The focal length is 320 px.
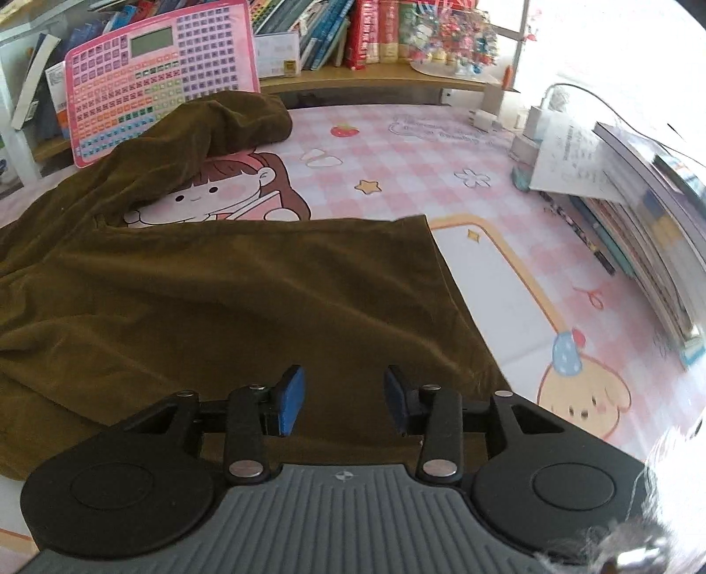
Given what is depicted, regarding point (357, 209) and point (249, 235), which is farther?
point (357, 209)

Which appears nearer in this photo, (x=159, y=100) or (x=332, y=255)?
(x=332, y=255)

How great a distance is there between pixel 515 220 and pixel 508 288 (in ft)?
0.329

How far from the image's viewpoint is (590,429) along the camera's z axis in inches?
6.36

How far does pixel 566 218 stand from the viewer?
298 millimetres

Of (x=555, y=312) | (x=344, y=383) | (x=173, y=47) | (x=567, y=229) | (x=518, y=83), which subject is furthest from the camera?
(x=518, y=83)

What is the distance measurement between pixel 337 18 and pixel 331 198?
15.62 inches

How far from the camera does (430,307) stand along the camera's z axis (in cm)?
21.0

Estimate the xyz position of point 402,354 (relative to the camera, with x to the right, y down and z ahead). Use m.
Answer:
(0.035, 0.034, 0.187)

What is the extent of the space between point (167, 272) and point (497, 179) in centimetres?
35.3

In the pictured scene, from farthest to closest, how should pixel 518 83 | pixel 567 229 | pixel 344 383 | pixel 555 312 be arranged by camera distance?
pixel 518 83 > pixel 567 229 > pixel 555 312 > pixel 344 383

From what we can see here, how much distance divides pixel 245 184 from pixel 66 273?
19.6 cm

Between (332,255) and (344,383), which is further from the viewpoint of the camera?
(332,255)

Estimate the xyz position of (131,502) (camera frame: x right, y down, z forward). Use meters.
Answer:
(-0.037, 0.036, 0.041)

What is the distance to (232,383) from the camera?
6.75 inches

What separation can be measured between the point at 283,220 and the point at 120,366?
0.178 meters

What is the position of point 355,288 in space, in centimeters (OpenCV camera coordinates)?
(1.0, -0.5, 22.1)

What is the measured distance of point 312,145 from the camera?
37.0 cm

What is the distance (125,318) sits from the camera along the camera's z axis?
19.4 centimetres

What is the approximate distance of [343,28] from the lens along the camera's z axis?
43.3 centimetres

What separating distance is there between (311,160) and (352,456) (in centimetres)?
30.7

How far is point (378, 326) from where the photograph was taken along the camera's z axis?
0.198 m

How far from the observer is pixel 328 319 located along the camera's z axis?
0.200 m
